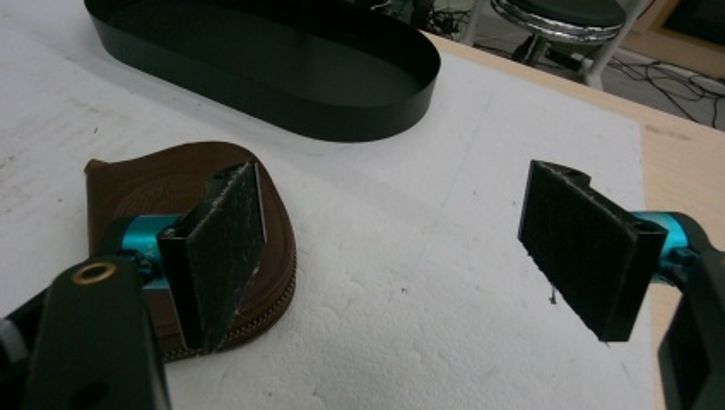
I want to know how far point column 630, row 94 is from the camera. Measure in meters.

about 1.669 m

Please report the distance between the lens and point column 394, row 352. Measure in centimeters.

about 16.5 cm

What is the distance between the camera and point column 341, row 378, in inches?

about 6.1 in

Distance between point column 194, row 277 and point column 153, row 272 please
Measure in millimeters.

about 11 mm

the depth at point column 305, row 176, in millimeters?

about 229 mm

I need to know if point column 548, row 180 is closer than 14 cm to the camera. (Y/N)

Y

